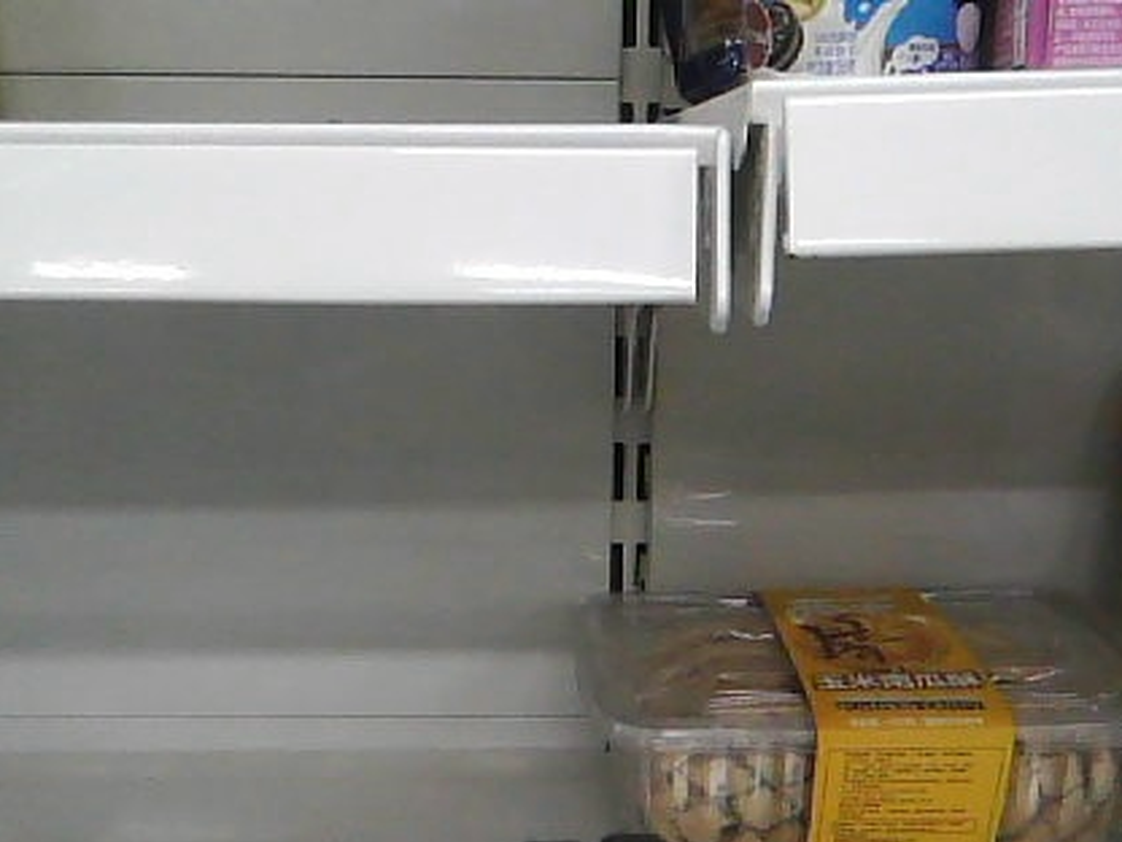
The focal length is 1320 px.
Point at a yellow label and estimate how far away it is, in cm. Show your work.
Pixel: (891, 743)
Opposite edges: (816, 752), (1017, 730)
Size in the image = √((1017 - 816)² + (752 - 730)²) = 202 px
Physical size ≈ 7.6 cm
Distance = focal length × physical size / size in the image = 1320 × 7.6 / 202 = 49.7 cm
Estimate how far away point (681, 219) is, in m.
0.248
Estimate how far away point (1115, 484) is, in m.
0.636
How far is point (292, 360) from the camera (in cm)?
61.4
